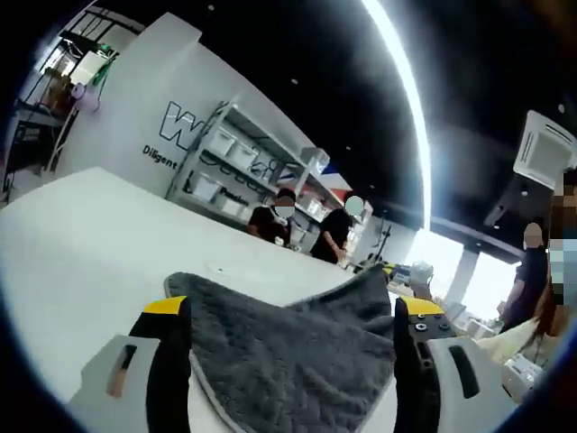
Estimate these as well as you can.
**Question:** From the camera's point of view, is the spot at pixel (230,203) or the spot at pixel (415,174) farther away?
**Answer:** The spot at pixel (415,174).

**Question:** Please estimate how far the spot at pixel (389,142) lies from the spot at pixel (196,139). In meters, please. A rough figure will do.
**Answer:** Around 2.9 m.

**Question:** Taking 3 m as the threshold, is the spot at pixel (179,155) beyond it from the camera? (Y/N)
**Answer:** N.

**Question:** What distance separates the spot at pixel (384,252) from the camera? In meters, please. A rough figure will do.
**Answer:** Around 5.7 m.

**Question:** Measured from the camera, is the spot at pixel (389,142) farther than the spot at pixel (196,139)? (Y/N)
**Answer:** Y.

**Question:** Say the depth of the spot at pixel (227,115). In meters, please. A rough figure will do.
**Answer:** Around 2.1 m.

